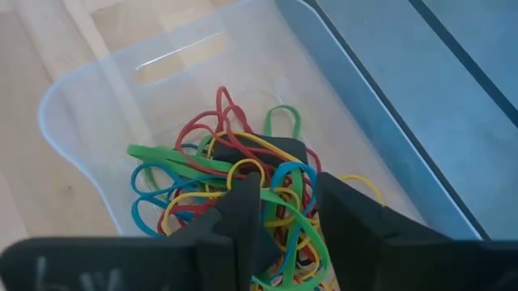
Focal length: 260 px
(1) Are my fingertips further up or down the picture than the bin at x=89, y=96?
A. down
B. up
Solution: A
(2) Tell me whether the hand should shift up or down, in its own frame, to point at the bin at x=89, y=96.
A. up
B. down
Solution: A
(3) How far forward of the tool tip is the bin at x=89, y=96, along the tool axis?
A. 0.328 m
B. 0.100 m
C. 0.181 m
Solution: B
